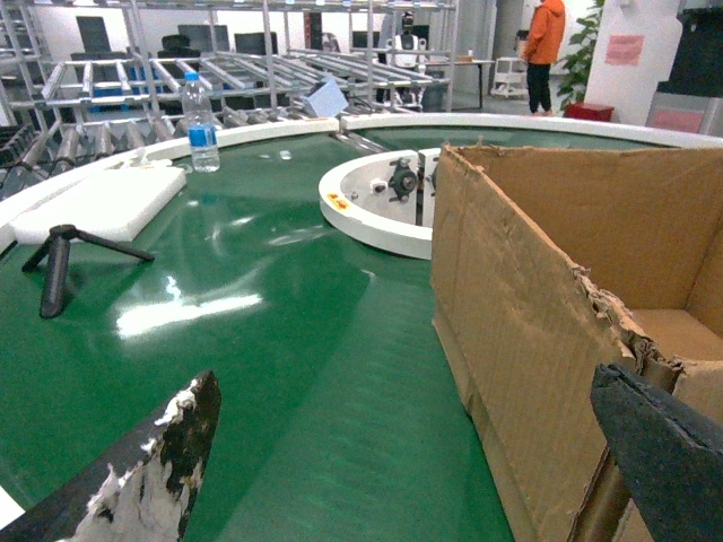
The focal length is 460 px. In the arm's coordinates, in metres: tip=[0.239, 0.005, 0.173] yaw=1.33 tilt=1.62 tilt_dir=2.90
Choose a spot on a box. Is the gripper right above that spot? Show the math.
Box: at (531, 281)
Going straight down, the gripper lands: below the image
Error right in the image ≈ 0.079 m
Error up in the image ≈ 0.137 m
Image right, in the arm's axes = (cos(yaw), sin(yaw)) = (cos(1.33), sin(1.33)) = (0.238, 0.971)
Image up, in the arm's axes = (-sin(yaw), cos(yaw)) = (-0.971, 0.238)
Move = error right × image right + error up × image up = 0.079 × (0.238, 0.971) + 0.137 × (-0.971, 0.238) = (-0.114, 0.109) m
New position = tip + move = (0.239, 0.005) + (-0.114, 0.109) = (0.125, 0.114) m
Length of the move = √((-0.114)² + 0.109²) = 0.158 m
Lined up (within 0.02 m)? 0.158 ≥ 0.02, so no
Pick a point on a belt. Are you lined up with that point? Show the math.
Belt: at (281, 339)
Going straight down, the gripper lands: below the image
Error right in the image ≈ -0.104 m
Error up in the image ≈ 0.334 m
Image right, in the arm's axes = (cos(yaw), sin(yaw)) = (cos(1.33), sin(1.33)) = (0.238, 0.971)
Image up, in the arm's axes = (-sin(yaw), cos(yaw)) = (-0.971, 0.238)
Move = error right × image right + error up × image up = -0.104 × (0.238, 0.971) + 0.334 × (-0.971, 0.238) = (-0.349, -0.021) m
New position = tip + move = (0.239, 0.005) + (-0.349, -0.021) = (-0.110, -0.016) m
Length of the move = √((-0.349)² + (-0.021)²) = 0.350 m
Lined up (within 0.02 m)? 0.350 ≥ 0.02, so no
